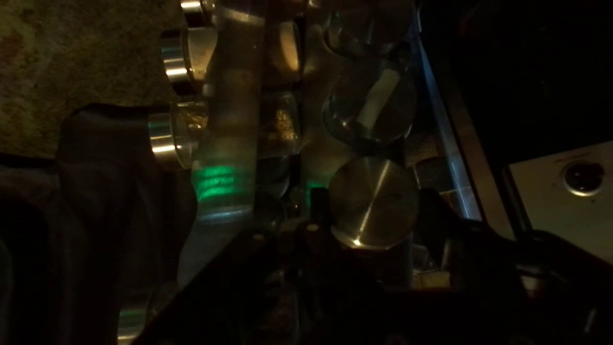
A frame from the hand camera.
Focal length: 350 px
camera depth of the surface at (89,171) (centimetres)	56.4
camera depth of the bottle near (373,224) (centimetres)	15.8
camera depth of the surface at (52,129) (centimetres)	50.8
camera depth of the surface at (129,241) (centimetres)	59.5
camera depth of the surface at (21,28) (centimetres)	35.8
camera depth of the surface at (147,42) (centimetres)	38.8
